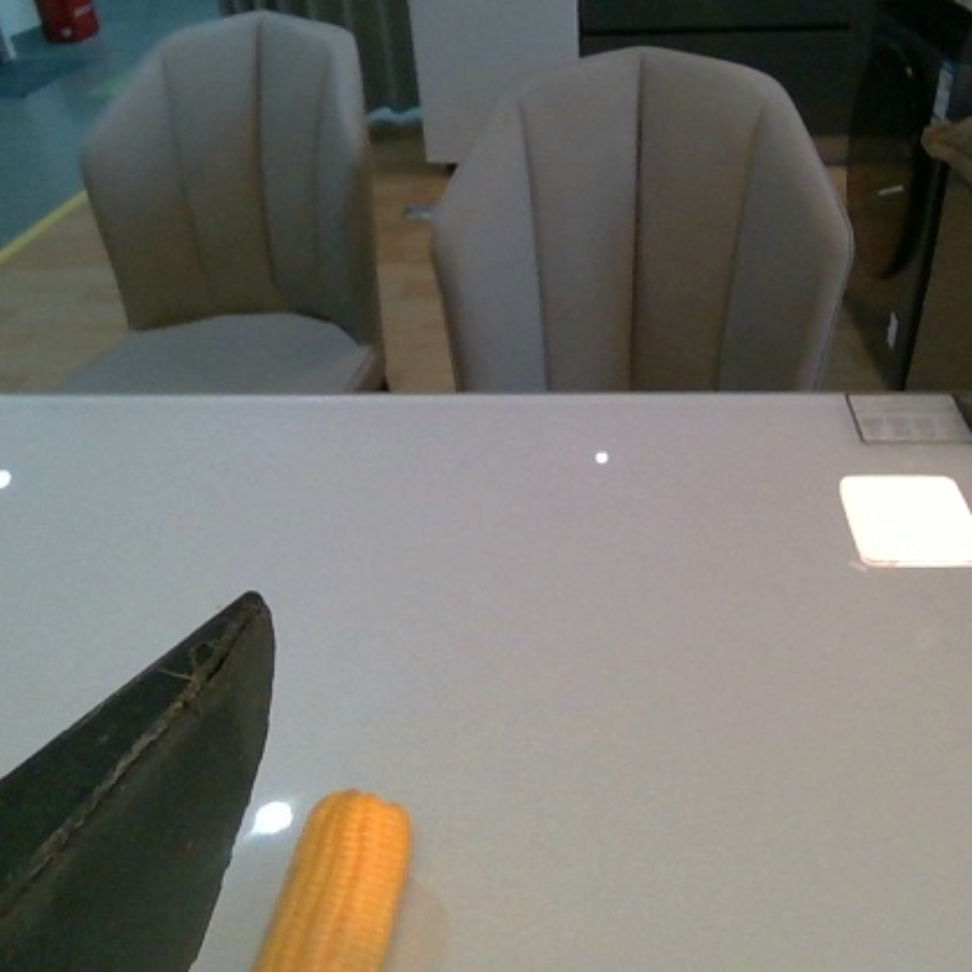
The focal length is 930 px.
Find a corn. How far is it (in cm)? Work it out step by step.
Pixel: (333, 884)
Edge pixels: (289, 874), (399, 912)
Size in the image = sqrt((399 - 289)^2 + (912 - 874)^2) = 116 px
Physical size: about 4.9 cm
Distance = focal length * physical size / size in the image = 930 * 4.9 / 116 = 39.3 cm
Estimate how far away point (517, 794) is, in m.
0.48
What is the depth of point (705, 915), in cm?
43.2
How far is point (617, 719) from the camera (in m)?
0.53
